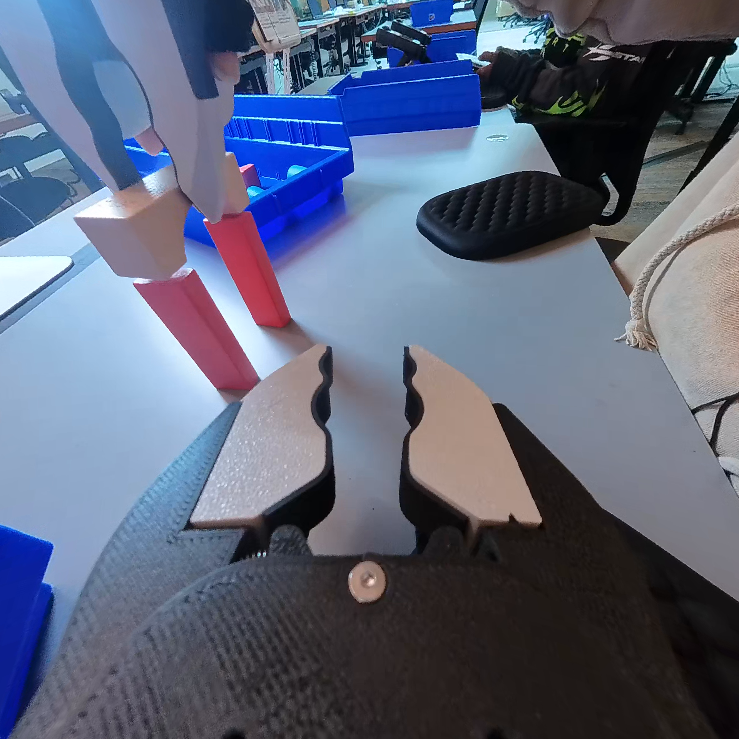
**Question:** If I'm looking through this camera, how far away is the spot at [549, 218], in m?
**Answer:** roughly 0.297 metres

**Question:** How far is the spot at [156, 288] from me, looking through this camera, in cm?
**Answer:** roughly 15.9 centimetres

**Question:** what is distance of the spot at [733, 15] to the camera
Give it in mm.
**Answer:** roughly 213 millimetres

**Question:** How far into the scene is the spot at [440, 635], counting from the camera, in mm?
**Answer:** roughly 44 millimetres

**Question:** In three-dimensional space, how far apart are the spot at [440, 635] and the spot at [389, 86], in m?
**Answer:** roughly 0.780 metres

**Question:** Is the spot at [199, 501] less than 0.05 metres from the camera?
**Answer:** no

